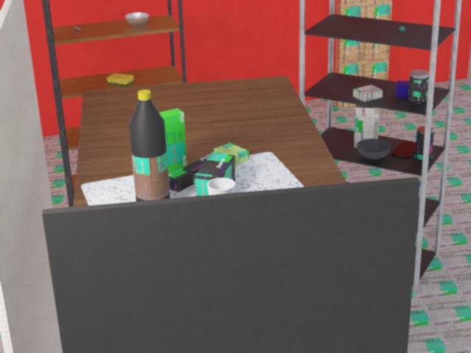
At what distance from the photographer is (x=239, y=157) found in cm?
239.3

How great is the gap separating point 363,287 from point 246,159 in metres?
0.715

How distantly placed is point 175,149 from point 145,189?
0.225 metres

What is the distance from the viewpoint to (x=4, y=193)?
2.134 metres

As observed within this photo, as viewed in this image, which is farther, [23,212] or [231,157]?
[23,212]

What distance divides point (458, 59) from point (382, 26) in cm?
240.0

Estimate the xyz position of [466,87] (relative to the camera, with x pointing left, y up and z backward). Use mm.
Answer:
(-1464, 567, -5434)

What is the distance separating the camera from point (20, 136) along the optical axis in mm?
2487

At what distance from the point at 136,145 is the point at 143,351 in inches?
20.69

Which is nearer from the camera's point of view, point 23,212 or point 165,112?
point 165,112

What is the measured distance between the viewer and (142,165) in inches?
82.49

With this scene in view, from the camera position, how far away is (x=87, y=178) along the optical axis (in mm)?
2352

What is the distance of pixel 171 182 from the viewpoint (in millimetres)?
2258

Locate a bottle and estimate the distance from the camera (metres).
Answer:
(149, 151), 2.077 metres

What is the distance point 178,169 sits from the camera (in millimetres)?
2343

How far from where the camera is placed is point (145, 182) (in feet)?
6.937

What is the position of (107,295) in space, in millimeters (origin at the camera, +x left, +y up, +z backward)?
(259, -240, -1727)

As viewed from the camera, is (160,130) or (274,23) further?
(274,23)
